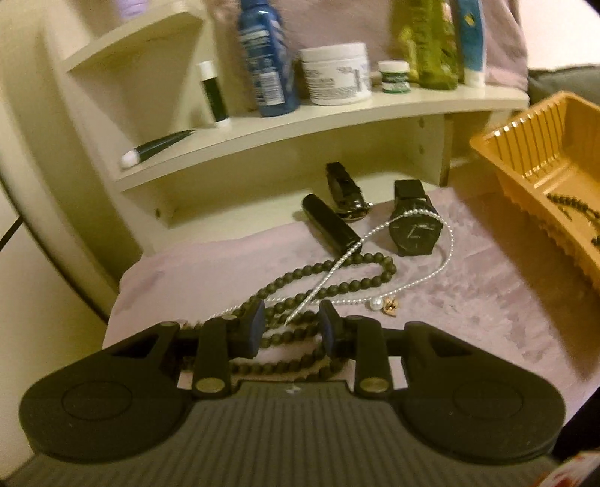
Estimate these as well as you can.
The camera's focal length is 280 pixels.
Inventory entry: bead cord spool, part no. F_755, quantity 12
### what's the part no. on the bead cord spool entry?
The part number is F_755.

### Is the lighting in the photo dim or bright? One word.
Dim

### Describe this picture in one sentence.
A black gripper faces a cloth-covered surface with dark beads, a string of small white beads, two watches and a black cylinder, below a white shelf of bottles and jars and beside an orange-yellow plastic basket.

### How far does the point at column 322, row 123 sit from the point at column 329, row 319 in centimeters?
Approximately 16.8 centimetres.

